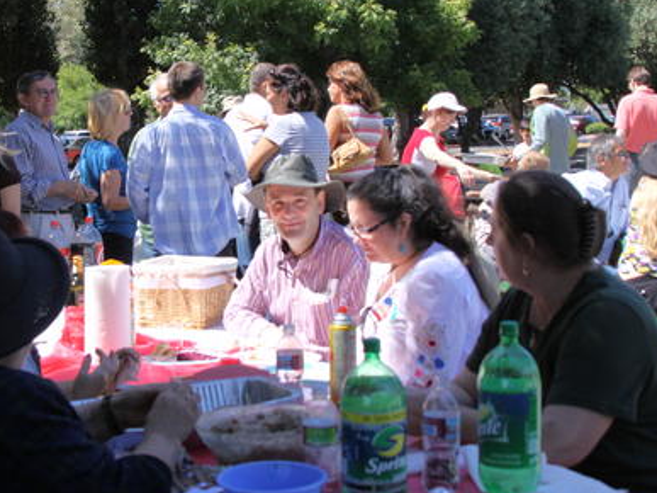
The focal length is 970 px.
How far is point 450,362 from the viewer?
10.1 feet

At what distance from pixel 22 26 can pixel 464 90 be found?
9.78m

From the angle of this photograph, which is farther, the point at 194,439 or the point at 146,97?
the point at 146,97

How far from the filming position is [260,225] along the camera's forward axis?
676 cm

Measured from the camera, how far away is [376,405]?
1.89m

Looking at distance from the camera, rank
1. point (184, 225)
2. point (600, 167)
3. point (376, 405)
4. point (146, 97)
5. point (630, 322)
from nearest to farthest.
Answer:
point (376, 405)
point (630, 322)
point (184, 225)
point (600, 167)
point (146, 97)

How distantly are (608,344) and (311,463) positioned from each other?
0.71 meters

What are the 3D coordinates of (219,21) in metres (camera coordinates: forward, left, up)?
(18.84, 2.12, 4.40)

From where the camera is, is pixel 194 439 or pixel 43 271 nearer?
pixel 43 271

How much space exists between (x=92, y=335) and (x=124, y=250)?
2938 mm

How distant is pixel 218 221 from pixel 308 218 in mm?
1907

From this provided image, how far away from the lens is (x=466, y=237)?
339 cm

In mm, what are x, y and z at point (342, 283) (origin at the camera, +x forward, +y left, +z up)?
(3911, -53, -145)

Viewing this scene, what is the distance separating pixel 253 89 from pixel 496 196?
4.97 metres

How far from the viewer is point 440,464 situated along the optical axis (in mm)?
2063

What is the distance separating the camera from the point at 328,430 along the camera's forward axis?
2.10 metres

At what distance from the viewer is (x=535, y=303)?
2562 mm

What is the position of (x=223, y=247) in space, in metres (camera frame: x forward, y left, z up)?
(5.83, 0.63, -0.01)

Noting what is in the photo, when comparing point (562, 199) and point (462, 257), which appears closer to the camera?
point (562, 199)

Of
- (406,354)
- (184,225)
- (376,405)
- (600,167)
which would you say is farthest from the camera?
(600,167)

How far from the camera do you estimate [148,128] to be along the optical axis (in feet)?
18.5

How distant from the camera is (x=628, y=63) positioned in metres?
26.2

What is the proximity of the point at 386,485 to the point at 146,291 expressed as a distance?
2.55 metres
